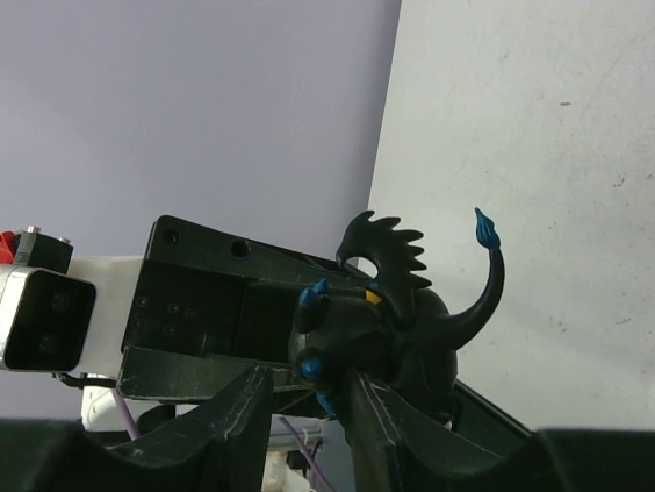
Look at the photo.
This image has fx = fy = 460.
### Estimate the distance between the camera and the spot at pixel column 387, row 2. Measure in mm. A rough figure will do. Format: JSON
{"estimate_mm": 735}

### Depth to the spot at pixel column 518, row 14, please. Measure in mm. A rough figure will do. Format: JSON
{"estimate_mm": 466}

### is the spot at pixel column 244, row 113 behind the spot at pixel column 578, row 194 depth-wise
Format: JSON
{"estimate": true}

